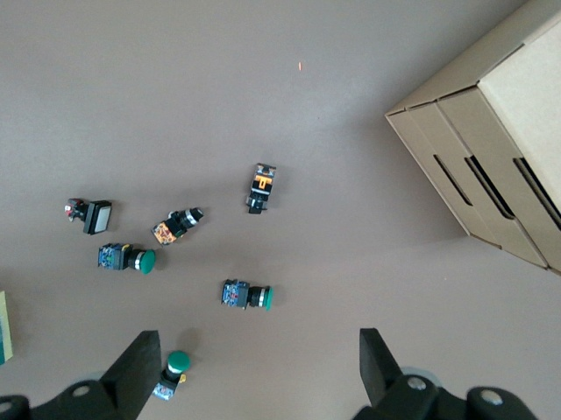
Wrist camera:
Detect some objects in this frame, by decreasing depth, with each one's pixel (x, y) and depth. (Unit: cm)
- blue toy with teal cap: [178, 362]; 55.7 cm
- beige cardboard box: [485, 129]; 30.4 cm

